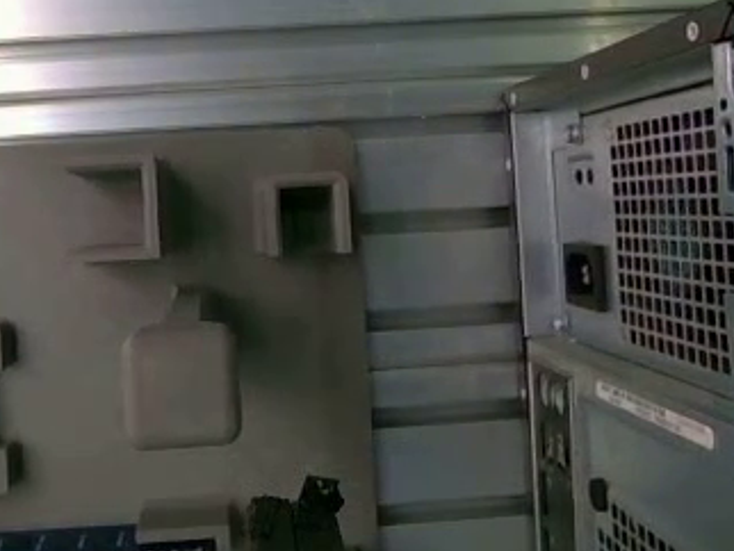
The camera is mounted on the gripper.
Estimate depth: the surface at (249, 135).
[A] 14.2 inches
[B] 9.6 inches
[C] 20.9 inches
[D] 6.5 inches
A
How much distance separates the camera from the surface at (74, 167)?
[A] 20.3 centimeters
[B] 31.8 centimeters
B
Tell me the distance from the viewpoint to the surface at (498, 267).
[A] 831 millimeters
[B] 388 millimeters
B
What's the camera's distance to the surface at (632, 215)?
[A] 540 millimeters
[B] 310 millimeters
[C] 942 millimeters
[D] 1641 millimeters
B
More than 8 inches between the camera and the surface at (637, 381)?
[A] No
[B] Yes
B
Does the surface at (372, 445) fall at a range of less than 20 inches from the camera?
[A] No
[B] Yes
B
